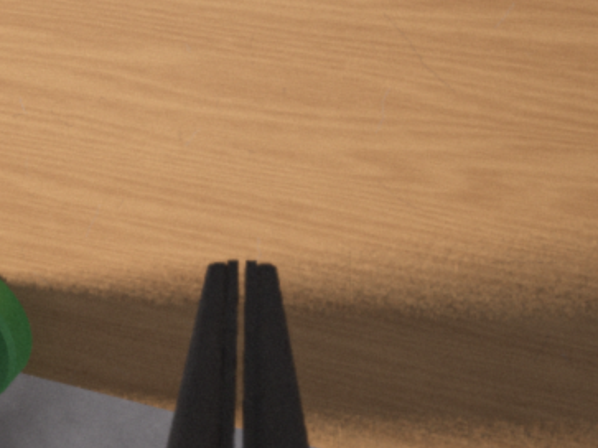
| L/R offset from the gripper to point <531, 15> (mm; count right as positive) | 115 |
| sideways move to point <485, 341> (mm; use signs: + is right) | 115 |
| fingertips → point <17, 195> (mm) | 306 |
